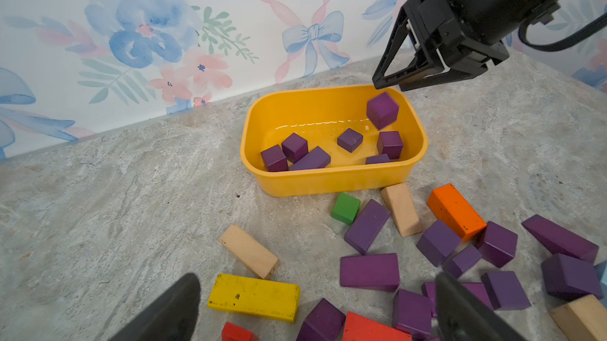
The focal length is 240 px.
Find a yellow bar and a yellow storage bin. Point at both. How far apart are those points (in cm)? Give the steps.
Yellow bar: at (256, 297), depth ≈ 24.5 cm
Yellow storage bin: at (317, 113), depth ≈ 41.7 cm
Offset across the image ≈ 20.2 cm
Depth offset = 41.7 − 24.5 = 17.2 cm
Straight-line distance = √(offset across the image² + depth offset²) = √(20.2² + 17.2²) = 26.5 cm
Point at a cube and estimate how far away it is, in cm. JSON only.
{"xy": [497, 240], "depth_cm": 25.9}
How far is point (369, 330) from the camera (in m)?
0.224
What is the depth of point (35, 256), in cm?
29.9
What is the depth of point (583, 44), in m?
0.519
